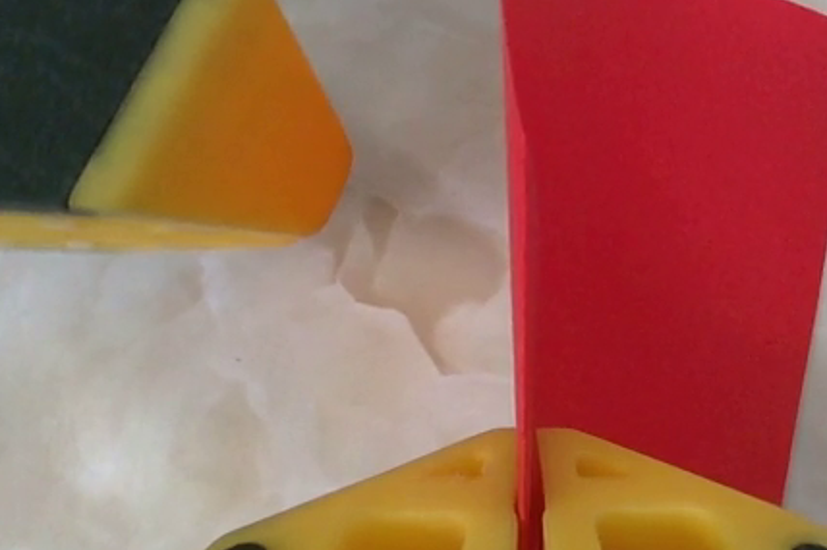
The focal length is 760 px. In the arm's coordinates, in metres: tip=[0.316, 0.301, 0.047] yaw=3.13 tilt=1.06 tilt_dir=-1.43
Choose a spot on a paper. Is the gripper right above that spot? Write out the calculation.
Paper: pixel (663, 230)
Where the gripper would land: (591, 516)
Gap right in the picture ≈ 0.016 m
Gap up in the picture ≈ 0.048 m
Picture right, in the arm's axes = (cos(yaw), sin(yaw)) = (cos(3.13), sin(3.13)) = (-1.000, 0.012)
Picture up, in the arm's axes = (-sin(yaw), cos(yaw)) = (-0.012, -1.000)
Move = gap right × picture right + gap up × picture up = 0.016 × (-1.000, 0.012) + 0.048 × (-0.012, -1.000) = (-0.017, -0.048) m
Target = tip + move = (0.316, 0.301) + (-0.017, -0.048) = (0.299, 0.253) m
Length of the move = √((-0.017)² + (-0.048)²) = 0.051 m
Lined up (within 0.02 m)? 0.051 ≥ 0.02, so no
